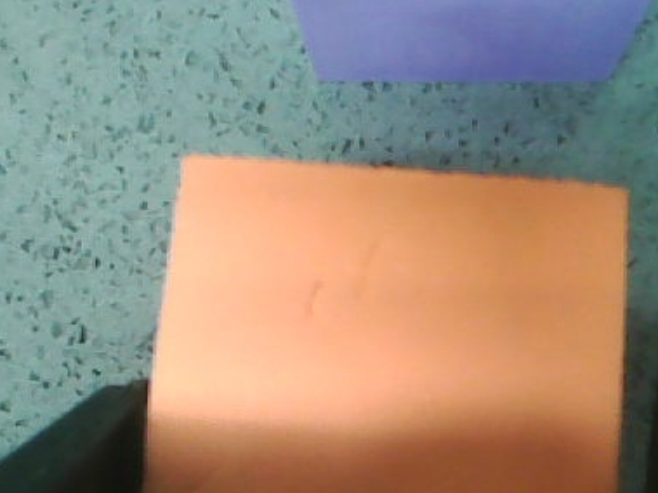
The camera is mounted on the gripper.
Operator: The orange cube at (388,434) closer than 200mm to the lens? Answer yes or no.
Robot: yes
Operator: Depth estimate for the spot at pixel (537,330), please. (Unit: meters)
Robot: Maybe 0.108m.
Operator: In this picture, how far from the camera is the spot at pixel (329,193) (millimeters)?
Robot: I'd say 116mm.
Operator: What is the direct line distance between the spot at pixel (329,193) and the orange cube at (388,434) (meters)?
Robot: Around 0.033m.
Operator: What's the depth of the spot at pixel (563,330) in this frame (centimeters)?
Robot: 10.7cm, roughly.
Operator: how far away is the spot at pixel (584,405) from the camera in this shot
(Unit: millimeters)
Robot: 105mm from the camera.
